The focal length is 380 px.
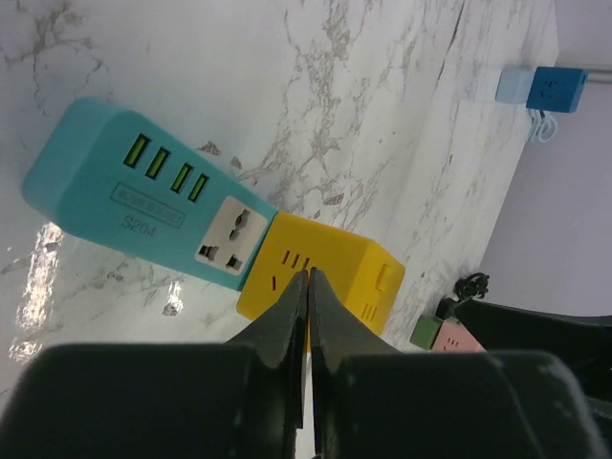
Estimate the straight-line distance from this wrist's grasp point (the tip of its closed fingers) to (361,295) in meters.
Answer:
0.04

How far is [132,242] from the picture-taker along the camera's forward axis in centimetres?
14.4

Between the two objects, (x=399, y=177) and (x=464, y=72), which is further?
(x=464, y=72)

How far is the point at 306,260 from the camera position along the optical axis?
0.18 metres

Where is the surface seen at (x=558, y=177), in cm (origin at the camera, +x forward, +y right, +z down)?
(79.5, 53.0, -11.5)

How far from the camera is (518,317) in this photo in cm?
22.8

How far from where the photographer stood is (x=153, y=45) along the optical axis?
156 mm

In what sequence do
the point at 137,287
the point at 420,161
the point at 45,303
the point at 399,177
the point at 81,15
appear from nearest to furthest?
the point at 81,15 → the point at 45,303 → the point at 137,287 → the point at 399,177 → the point at 420,161

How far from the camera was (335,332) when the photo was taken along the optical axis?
8.4cm

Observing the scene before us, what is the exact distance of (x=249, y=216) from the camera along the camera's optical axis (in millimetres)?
188

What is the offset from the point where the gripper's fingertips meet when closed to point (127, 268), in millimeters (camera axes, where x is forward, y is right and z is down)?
(30, -87, -1)

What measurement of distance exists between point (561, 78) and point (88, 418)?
663mm

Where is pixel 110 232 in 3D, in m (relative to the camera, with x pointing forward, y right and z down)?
(0.135, -0.073, 0.001)

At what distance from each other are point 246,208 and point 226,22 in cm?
8.9

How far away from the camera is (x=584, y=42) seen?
27.33 inches

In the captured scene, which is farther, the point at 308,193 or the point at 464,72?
the point at 464,72

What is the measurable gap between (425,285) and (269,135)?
0.41m

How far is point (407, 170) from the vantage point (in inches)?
15.05

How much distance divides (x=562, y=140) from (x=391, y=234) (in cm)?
63.2

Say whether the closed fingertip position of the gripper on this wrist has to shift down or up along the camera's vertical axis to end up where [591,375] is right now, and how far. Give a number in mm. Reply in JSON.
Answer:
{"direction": "down", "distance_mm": 66}

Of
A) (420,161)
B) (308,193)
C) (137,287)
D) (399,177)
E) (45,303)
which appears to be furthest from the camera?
(420,161)

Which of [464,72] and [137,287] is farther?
[464,72]

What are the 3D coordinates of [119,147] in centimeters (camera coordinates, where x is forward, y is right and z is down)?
(12.9, -6.7, -2.9)

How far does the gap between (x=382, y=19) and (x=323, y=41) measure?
70mm

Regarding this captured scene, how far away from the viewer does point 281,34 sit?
205 millimetres

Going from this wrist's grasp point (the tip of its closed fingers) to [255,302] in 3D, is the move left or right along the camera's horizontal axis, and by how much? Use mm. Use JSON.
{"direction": "left", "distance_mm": 27}

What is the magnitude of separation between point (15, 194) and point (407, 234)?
37.4 centimetres
